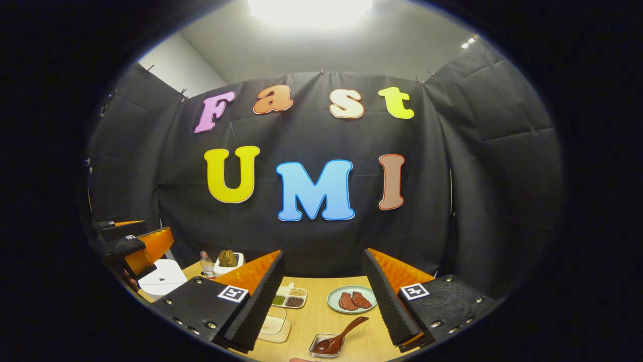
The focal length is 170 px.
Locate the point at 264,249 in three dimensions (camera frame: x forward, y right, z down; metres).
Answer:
(0.684, -0.277, 0.354)

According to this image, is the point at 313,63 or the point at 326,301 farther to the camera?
the point at 313,63

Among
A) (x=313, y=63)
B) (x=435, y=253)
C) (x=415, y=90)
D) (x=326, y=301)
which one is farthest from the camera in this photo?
(x=313, y=63)

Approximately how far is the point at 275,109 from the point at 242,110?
0.671 ft

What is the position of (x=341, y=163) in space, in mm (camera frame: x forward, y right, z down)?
(726, 89, -107)

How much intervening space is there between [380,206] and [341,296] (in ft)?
1.585

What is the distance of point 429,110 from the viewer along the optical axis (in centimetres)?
70.4

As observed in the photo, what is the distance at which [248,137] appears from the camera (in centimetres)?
72.8

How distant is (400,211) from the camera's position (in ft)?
2.364

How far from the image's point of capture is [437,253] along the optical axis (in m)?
0.616

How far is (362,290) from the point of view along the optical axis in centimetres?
50.2

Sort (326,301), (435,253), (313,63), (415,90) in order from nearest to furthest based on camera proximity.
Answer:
(326,301), (435,253), (415,90), (313,63)

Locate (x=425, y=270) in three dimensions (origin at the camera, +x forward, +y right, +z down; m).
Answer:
(0.626, 0.564, 0.538)

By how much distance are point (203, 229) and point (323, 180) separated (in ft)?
2.382

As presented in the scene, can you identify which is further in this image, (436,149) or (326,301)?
(436,149)

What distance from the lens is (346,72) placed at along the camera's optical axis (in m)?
0.804

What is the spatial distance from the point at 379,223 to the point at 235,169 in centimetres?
76.2

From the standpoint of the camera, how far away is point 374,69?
1.066 m

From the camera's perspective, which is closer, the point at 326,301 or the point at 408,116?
the point at 326,301

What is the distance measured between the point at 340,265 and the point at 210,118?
1178 mm

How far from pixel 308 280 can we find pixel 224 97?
1.274 m

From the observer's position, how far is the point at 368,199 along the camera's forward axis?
71.5cm

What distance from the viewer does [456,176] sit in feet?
1.884
